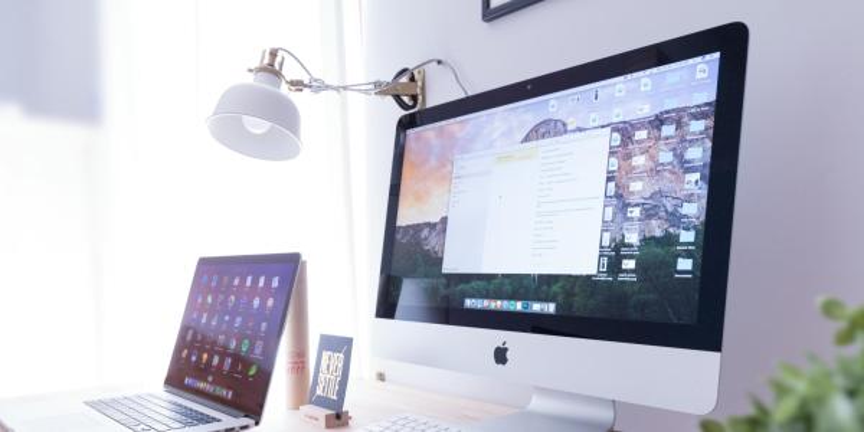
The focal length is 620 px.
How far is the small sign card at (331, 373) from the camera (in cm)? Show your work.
Edges: (336, 334), (325, 409)
Real span: about 11.6 cm
Span in the image = sqrt((336 - 325)^2 + (409 - 334)^2) = 76 px
Depth = focal length * real span / span in the image = 620 * 11.6 / 76 = 94.6 cm
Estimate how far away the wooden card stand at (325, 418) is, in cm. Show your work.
Edges: (299, 412), (351, 420)
Real span: about 7.9 cm
Span in the image = sqrt((351 - 299)^2 + (420 - 412)^2) = 53 px
Depth = focal length * real span / span in the image = 620 * 7.9 / 53 = 92.4 cm
